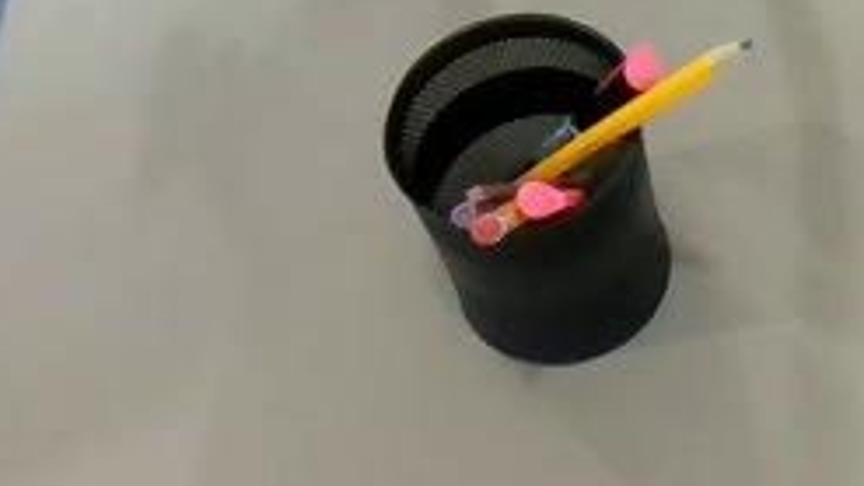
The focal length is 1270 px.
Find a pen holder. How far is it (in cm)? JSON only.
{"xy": [564, 288], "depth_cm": 41.6}
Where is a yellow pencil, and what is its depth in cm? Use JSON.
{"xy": [662, 92], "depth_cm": 35.5}
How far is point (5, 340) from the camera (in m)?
0.503
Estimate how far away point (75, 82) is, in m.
0.551
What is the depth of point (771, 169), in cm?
48.3
